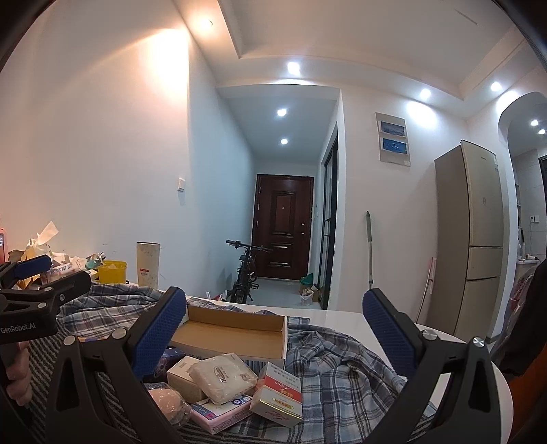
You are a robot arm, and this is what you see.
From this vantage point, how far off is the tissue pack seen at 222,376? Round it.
~0.2 m
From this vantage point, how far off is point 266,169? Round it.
~4.4 m
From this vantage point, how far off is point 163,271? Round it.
~1.3 m
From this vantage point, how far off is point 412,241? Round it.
~1.5 m
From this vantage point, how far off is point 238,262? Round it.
~3.4 m
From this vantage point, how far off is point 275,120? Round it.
~2.6 m
